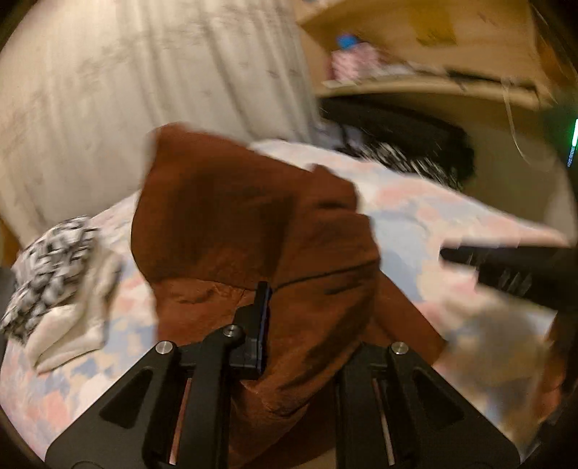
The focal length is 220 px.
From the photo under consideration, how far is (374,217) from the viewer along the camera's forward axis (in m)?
0.407

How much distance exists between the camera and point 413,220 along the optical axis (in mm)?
367

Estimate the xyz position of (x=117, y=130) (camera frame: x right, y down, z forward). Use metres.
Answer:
(-0.965, -0.579, 0.921)

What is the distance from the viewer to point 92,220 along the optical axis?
945 mm

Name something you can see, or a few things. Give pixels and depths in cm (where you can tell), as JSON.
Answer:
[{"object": "large brown garment", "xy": [253, 231]}, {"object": "wooden shelf", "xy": [415, 83], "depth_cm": 60.5}, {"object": "pale curtain", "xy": [163, 72], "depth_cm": 89.7}]

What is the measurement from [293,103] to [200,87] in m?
0.566

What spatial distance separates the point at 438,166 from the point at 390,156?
0.236m

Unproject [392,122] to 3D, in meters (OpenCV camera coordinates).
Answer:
(0.482, -0.486, 0.836)

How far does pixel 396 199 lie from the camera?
1.435 ft

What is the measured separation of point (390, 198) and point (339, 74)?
3.237ft

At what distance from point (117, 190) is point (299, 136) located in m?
1.170

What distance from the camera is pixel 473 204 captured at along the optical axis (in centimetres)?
34.9

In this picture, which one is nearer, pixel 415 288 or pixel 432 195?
pixel 415 288

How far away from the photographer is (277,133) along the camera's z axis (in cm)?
124.8

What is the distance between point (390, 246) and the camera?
0.330 meters

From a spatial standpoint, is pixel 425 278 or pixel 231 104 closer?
pixel 425 278

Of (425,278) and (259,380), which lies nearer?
(259,380)

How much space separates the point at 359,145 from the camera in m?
1.107
